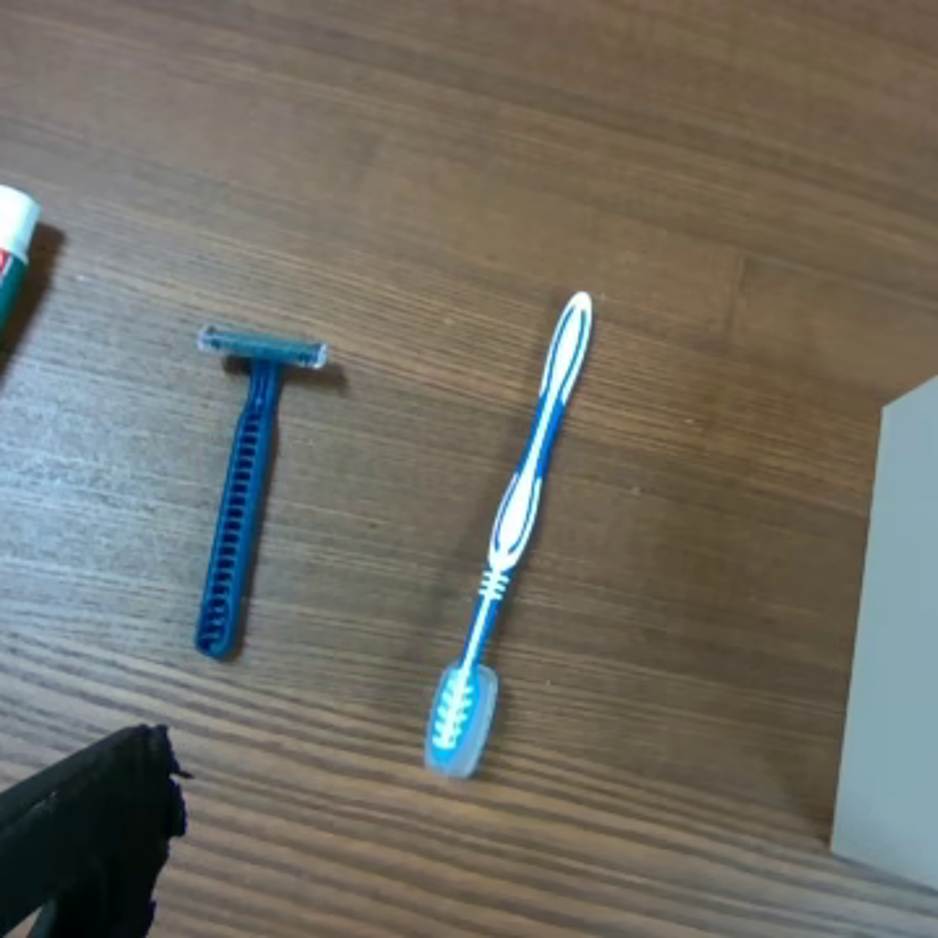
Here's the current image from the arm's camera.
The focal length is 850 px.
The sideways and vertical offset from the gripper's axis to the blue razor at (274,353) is 10.9 centimeters to the left and 2.1 centimeters down.
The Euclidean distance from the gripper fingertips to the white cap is 30.0 centimeters.
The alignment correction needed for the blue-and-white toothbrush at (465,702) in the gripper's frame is 3.9 centimeters to the left and 11.7 centimeters down.
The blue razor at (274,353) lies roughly 24.2 centimeters from the fingertips.
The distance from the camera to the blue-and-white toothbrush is 27.6 centimeters.
